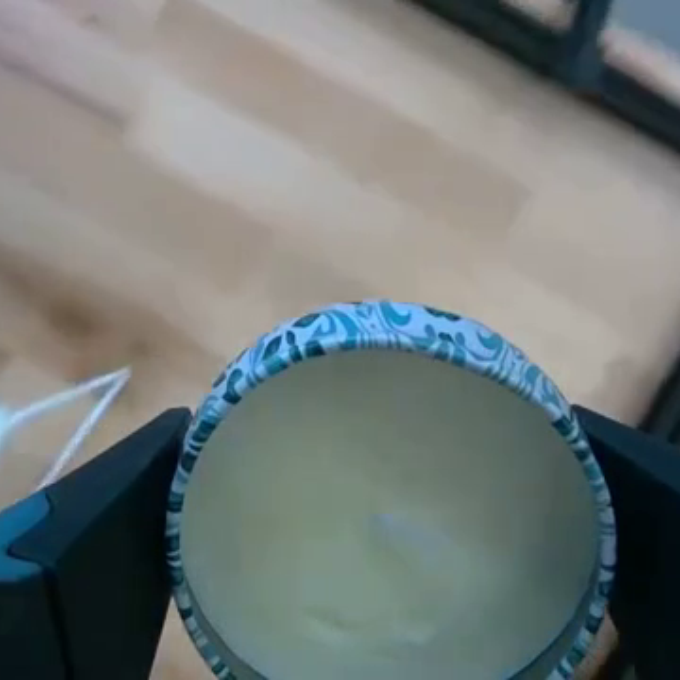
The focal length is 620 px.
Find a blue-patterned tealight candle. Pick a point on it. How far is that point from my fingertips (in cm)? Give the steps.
Where the fingertips would meet: at (387, 444), depth: about 10.9 cm
Blue-patterned tealight candle: at (391, 501), depth: about 8.4 cm
Ahead = object depth - fingertip depth = 8.4 - 10.9 = -2.5 cm
Right of the fingertips: about -0.2 cm
Down from the fingertips: about 0.4 cm
Distance = sqrt(ahead^2 + right^2 + down^2) = sqrt((-2.5)^2 + (-0.2)^2 + 0.4^2) = 2.5 cm
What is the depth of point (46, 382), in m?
0.344
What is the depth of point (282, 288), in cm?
34.0
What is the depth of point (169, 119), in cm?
33.4
